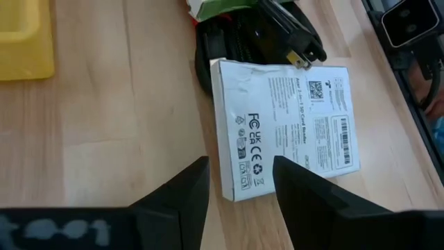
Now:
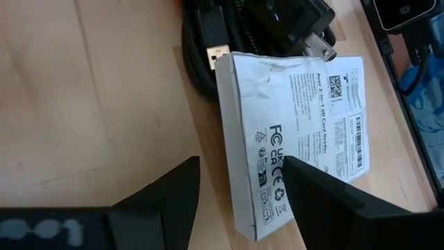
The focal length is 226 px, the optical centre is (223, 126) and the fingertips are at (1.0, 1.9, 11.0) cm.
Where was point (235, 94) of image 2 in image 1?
[220, 87]
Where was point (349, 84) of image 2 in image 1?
[332, 89]
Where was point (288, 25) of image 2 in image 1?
[271, 42]
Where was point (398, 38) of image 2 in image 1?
[410, 55]
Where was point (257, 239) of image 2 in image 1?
[234, 200]
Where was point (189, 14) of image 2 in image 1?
[199, 37]
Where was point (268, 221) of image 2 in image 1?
[245, 187]
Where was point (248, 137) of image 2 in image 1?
[229, 118]
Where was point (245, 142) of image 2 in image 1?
[227, 122]
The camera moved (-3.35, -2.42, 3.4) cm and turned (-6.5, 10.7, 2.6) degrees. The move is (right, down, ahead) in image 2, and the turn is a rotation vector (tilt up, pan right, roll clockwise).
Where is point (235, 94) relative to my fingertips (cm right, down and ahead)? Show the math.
In image 1: (220, 87)
Lens distortion: small
Without the rotation = (220, 87) rotated by (6.5, -10.7, -2.6) degrees = (174, 60)
Disparity in x = 174 − 235 = -61 px
Pixels from centre = 174 − 223 = -49 px
Depth = (focal length × move right − pixels from centre × move ahead) / disparity = (226 × (-3.35) − (-49) × 3.4) / (-61) = (-757.1 − (-166.6)) / (-61) = -590.5 / (-61) = 9.7 cm
Right of the camera = (x − centre x) × depth / focal length = (235 − 223) × 9.7 / 226 = 0.5 cm
Down from the camera = (y − centre y) × depth / focal length = (94 − 126) × 9.7 / 226 = -1.4 cm
From the fingertips = (right, down, depth) − fingertips = (0.5, -1.4, 9.7) − (1.0, 1.9, 11.0) = (-0.5, -3.3, -1.3) cm
Would the fingertips close on that exact spot? no
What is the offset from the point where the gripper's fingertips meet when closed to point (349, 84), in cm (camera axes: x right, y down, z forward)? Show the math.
In image 1: (332, 89)
Lens distortion: small
Without the rotation = (332, 89) rotated by (6.5, -10.7, -2.6) degrees = (284, 62)
Disparity in x = 284 − 349 = -65 px
Pixels from centre = 284 − 223 = 61 px
Depth = (focal length × move right − pixels from centre × move ahead) / disparity = (226 × (-3.35) − 61 × 3.4) / (-65) = (-757.1 − 207.4) / (-65) = -964.5 / (-65) = 14.8 cm
Right of the camera = (x − centre x) × depth / focal length = (349 − 223) × 14.8 / 226 = 8.3 cm
Down from the camera = (y − centre y) × depth / focal length = (84 − 126) × 14.8 / 226 = -2.8 cm
From the fingertips = (right, down, depth) − fingertips = (8.3, -2.8, 14.8) − (1.0, 1.9, 11.0) = (7.3, -4.7, 3.8) cm
Would the fingertips close on that exact spot? no
